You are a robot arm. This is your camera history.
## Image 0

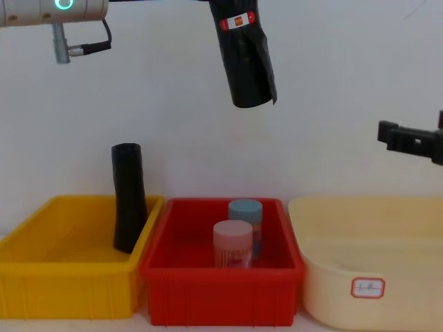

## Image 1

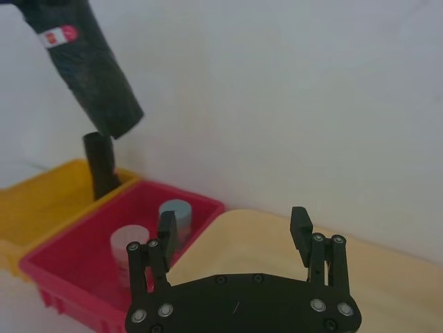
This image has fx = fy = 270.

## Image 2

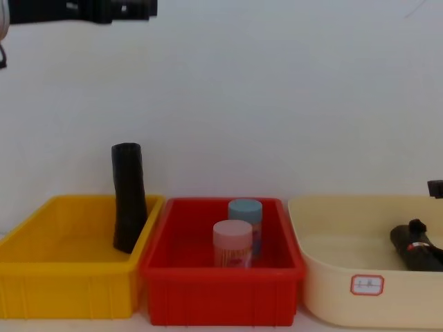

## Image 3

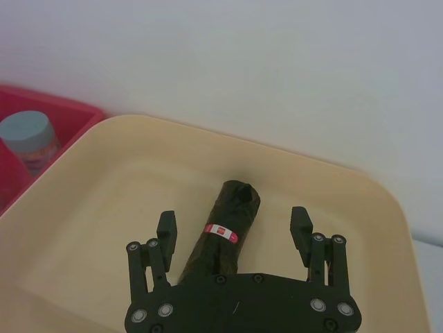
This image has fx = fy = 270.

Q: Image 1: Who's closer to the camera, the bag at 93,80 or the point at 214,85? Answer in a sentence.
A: Between the bag at 93,80 and the point at 214,85, the one closer to the camera is the bag at 93,80.
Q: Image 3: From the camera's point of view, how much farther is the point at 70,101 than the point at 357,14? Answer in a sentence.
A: The depth offset of the point at 70,101 relative to the point at 357,14 is 15.6 cm.
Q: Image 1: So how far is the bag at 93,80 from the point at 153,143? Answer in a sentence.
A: Going straight from the bag at 93,80 to the point at 153,143 covers 29.4 cm.
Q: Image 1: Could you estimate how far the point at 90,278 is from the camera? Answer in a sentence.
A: Relative to the camera, the point at 90,278 sits at a depth of 38.8 cm.
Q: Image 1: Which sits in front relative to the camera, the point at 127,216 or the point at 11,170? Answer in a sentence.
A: Out of the point at 127,216 and the point at 11,170, closest to the camera is the point at 127,216.
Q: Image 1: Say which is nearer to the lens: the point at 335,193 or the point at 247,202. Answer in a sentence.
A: Weighing the point at 335,193 against the point at 247,202 for camera distance, the nearer is the point at 335,193.
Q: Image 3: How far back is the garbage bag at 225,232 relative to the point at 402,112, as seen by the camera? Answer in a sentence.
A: The camera's distance to the garbage bag at 225,232 is greater than its distance to the point at 402,112 by 4.4 cm.
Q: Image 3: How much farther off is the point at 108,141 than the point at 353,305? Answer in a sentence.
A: The depth offset of the point at 108,141 relative to the point at 353,305 is 23.2 cm.
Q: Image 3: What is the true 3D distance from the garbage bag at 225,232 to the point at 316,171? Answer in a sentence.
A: As the crow flies, the garbage bag at 225,232 to the point at 316,171 is 12.4 cm.
